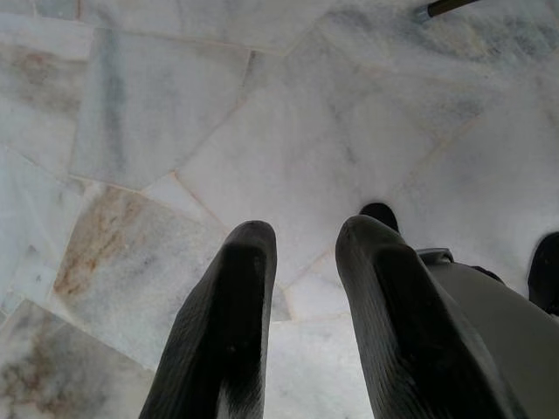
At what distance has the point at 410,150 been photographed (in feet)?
2.045

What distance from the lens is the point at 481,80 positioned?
0.604 m

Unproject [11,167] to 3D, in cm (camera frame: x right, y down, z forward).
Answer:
(-60.9, -9.6, 79.4)

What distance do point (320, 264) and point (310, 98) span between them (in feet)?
1.007

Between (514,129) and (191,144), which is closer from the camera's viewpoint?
(514,129)

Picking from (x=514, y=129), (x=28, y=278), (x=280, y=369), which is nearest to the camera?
(x=514, y=129)

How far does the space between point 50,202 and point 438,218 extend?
796mm

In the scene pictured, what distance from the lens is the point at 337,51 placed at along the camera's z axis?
2.106 ft

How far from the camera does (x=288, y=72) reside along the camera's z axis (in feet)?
2.160

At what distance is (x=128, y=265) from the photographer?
0.739 metres

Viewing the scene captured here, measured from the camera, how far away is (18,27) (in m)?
0.791

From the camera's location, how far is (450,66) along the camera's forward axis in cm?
61.1

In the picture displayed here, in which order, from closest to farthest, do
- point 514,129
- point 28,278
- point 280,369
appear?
point 514,129
point 280,369
point 28,278

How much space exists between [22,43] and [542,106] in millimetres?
1050

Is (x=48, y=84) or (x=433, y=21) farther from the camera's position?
(x=48, y=84)

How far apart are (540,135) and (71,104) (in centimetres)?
90.4

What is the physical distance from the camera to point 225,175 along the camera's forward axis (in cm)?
68.9

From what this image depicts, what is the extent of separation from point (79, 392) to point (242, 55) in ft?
2.581

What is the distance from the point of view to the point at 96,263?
2.477 ft

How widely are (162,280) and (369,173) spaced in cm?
45.9

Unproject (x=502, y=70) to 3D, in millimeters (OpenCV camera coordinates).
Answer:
(371, -236, 599)

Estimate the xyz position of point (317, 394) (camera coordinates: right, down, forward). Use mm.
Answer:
(65, 351, 673)

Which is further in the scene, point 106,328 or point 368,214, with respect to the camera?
point 106,328
